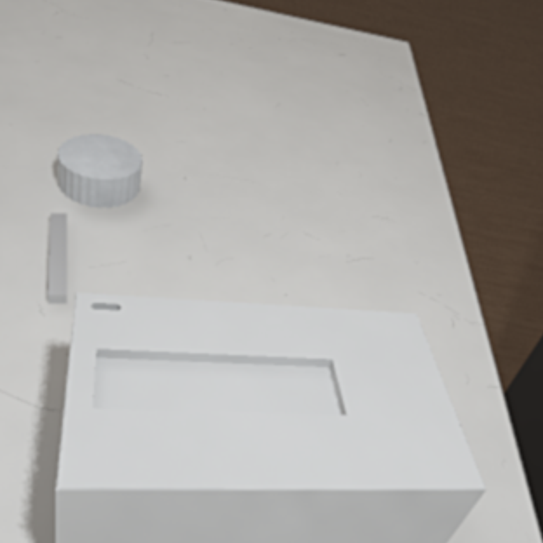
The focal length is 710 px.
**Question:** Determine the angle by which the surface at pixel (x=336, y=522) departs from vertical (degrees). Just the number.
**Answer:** 0

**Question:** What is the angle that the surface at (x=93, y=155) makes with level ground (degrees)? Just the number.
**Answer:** 0

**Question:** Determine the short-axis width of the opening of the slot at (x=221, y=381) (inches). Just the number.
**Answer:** 1

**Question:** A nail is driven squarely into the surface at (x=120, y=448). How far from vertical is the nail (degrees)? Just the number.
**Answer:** 0

